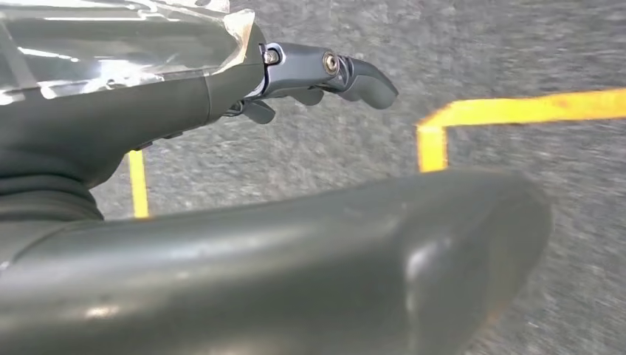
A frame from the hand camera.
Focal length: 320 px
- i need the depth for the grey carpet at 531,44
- Approximately 52.6 cm.
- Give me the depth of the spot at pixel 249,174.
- Approximately 68.5 cm.
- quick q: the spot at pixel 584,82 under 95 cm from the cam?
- Yes.
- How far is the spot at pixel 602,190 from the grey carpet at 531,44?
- Approximately 26.2 cm.
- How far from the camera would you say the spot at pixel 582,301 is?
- Approximately 51.4 cm.
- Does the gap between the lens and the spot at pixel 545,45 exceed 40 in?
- No.
